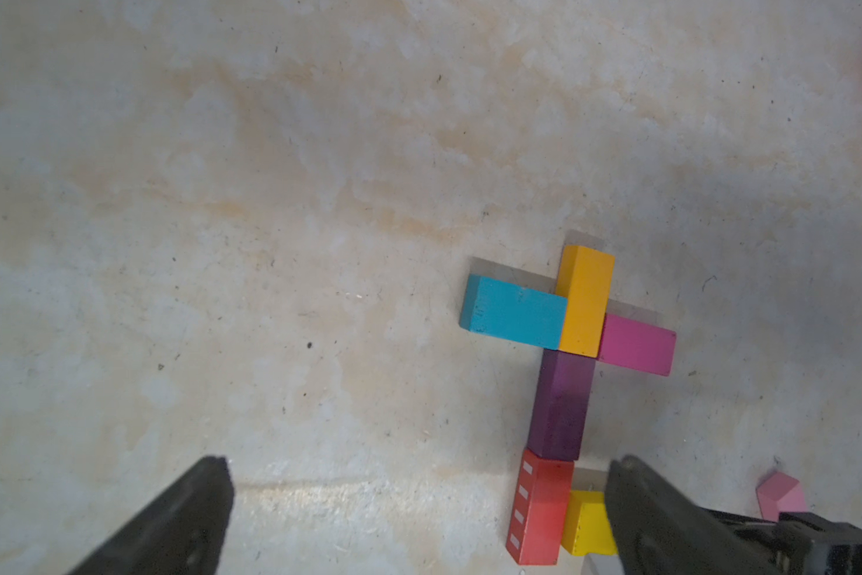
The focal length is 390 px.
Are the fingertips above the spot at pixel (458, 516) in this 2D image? Yes.
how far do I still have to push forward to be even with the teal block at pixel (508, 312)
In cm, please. 11.7 cm.
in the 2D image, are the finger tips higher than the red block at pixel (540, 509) Yes.
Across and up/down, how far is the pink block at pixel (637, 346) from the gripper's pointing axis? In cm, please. Right by 14.6 cm; down by 7.8 cm.
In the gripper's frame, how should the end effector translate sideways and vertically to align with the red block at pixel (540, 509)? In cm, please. Right by 7.7 cm; down by 14.2 cm.
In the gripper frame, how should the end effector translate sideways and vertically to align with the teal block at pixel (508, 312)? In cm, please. Right by 5.8 cm; down by 4.4 cm.
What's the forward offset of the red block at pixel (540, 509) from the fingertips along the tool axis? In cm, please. 7.4 cm.
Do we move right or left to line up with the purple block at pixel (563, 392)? Right.
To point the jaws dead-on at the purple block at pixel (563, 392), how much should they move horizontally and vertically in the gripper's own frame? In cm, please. Right by 9.3 cm; down by 9.1 cm.
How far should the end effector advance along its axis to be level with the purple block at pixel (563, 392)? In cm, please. 10.7 cm.
